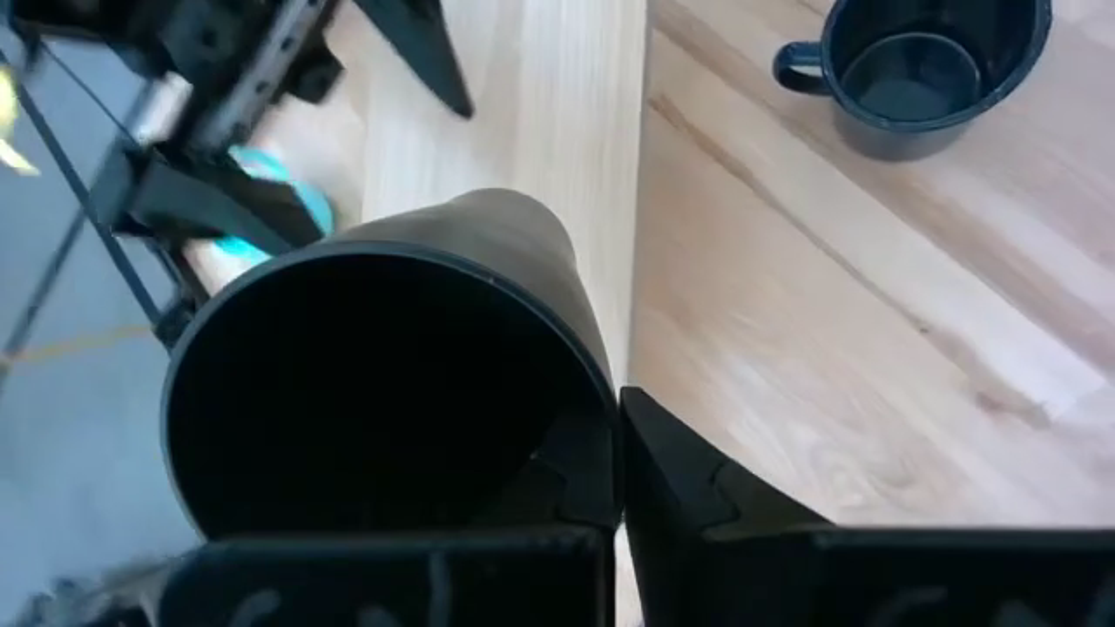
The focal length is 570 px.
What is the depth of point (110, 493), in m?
2.362
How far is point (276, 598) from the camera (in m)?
0.036
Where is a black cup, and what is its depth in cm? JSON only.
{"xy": [924, 60], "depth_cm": 37.1}
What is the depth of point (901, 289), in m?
0.371
